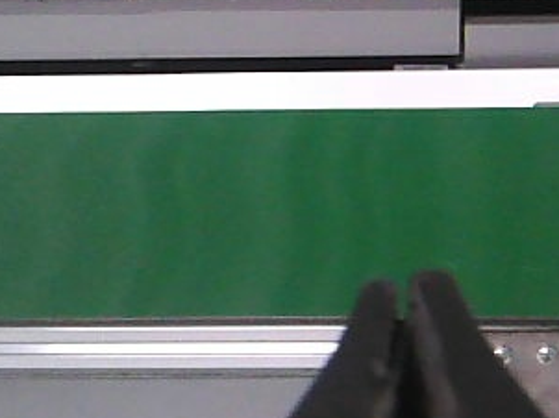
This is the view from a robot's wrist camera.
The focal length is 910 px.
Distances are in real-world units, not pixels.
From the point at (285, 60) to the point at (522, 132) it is 10.4 in.
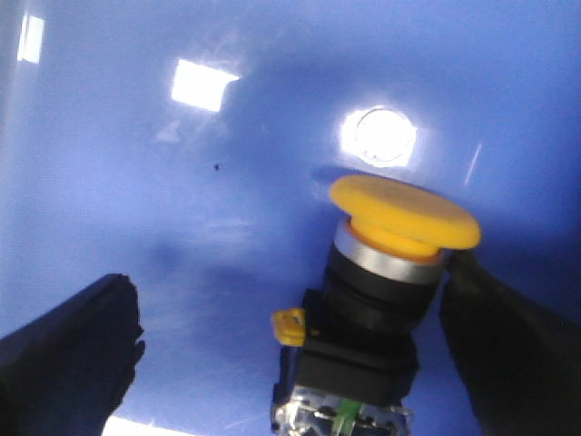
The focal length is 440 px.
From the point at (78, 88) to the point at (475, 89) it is 4.5 in.
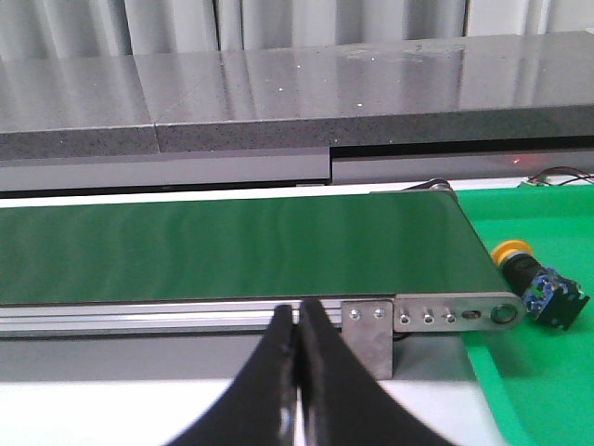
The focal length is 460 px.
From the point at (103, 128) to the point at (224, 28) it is 25.1 in.
